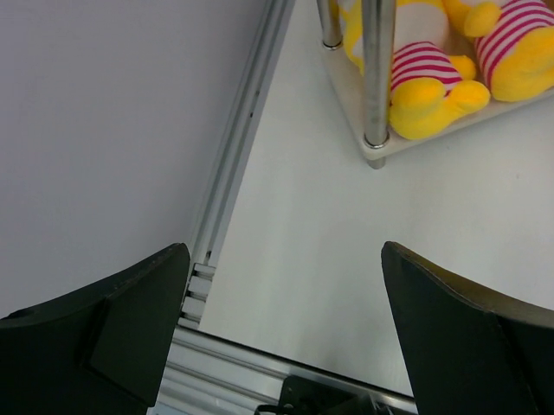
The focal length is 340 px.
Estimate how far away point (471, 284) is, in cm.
9.5
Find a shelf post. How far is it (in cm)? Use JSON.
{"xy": [377, 12], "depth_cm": 22.3}
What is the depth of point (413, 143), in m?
0.391
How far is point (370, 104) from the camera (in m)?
0.322
